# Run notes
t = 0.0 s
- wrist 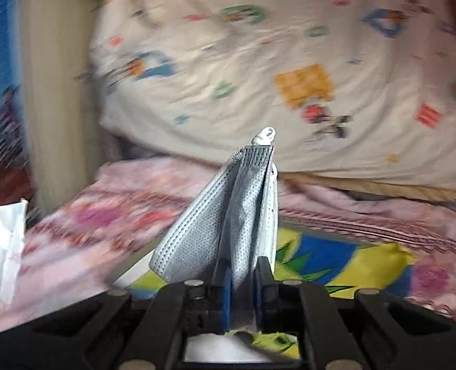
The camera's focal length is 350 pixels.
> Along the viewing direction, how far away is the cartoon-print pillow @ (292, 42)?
82.4 centimetres
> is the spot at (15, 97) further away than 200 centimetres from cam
No
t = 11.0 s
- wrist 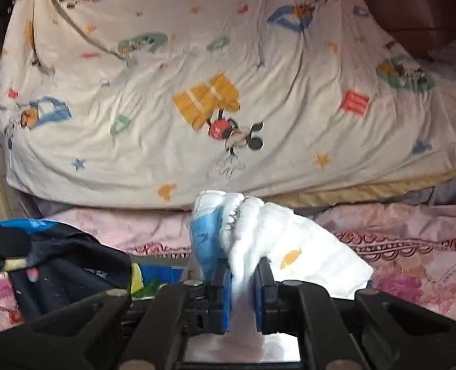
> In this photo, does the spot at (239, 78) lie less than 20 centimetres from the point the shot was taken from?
No
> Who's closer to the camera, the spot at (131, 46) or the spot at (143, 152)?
The spot at (143, 152)
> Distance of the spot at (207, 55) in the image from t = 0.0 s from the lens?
84.1 centimetres
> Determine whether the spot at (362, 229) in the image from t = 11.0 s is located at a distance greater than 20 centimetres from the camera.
Yes
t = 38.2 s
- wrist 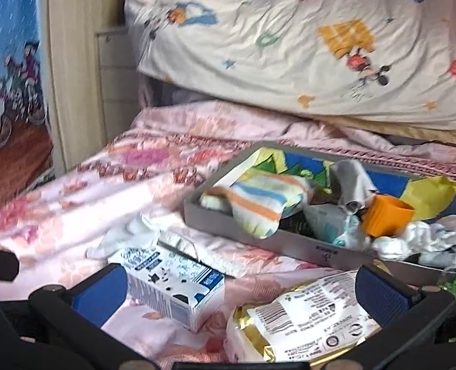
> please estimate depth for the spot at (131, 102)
114.0 centimetres
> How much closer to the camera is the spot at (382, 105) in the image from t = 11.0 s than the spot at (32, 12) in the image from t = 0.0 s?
44.6 centimetres
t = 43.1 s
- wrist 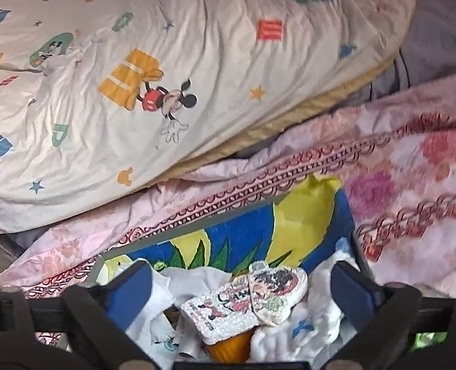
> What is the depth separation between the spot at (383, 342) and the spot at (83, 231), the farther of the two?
41.1 centimetres
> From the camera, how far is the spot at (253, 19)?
48.5 centimetres
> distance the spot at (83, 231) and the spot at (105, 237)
3.8 centimetres
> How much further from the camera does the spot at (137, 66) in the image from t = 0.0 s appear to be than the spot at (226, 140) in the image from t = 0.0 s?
11.1 centimetres
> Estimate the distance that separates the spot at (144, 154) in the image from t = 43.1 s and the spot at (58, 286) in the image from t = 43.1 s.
23.9 centimetres
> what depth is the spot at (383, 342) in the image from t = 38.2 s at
6.3 centimetres
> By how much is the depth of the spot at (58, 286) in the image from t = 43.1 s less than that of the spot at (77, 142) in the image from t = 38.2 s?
73.5 centimetres
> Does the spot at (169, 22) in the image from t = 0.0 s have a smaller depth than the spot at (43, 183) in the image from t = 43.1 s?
No
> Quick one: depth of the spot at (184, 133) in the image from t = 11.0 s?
54.5 centimetres
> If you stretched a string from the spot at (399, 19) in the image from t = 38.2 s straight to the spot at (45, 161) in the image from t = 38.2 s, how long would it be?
113.4 centimetres
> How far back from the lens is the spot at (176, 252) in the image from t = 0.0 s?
14.5 centimetres
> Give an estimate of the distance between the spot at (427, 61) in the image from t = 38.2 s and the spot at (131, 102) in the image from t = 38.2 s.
90.7 centimetres
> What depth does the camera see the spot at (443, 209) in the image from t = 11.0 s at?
40.2 centimetres
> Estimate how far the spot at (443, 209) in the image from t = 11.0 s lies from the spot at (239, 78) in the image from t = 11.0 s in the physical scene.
40.9 centimetres
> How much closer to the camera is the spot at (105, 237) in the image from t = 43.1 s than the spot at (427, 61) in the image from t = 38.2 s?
14.8 centimetres
